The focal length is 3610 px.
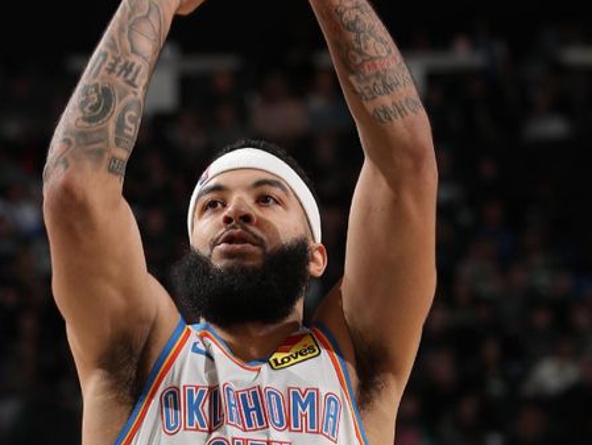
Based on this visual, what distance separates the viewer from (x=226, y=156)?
805 centimetres

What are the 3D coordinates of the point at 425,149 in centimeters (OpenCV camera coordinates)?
(27, -15, 755)

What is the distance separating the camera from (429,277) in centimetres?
762

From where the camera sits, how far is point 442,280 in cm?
2578

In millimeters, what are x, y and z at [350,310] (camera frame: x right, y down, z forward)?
(116, 189, 7736)

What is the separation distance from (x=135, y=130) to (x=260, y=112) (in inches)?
824

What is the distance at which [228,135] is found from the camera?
89.7ft

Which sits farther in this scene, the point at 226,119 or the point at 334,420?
the point at 226,119

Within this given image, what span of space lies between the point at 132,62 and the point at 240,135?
20170 mm

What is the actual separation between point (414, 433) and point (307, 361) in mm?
15280

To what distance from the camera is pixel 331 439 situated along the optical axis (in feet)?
23.7

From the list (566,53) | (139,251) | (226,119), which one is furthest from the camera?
(566,53)

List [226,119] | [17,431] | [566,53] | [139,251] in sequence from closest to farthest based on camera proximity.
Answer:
[139,251] < [17,431] < [226,119] < [566,53]

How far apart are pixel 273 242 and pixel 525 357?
17.0m

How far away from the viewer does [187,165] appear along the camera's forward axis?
87.5 ft

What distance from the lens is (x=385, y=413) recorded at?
7596 mm

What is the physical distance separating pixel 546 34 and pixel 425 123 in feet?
85.1

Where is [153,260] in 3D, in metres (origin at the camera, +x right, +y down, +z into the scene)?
(-0.94, 0.25, 23.71)

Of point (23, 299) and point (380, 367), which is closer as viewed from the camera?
point (380, 367)

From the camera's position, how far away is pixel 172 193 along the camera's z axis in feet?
84.7

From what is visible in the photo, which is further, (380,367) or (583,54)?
(583,54)

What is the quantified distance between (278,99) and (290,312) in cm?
2055

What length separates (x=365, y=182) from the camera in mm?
7642
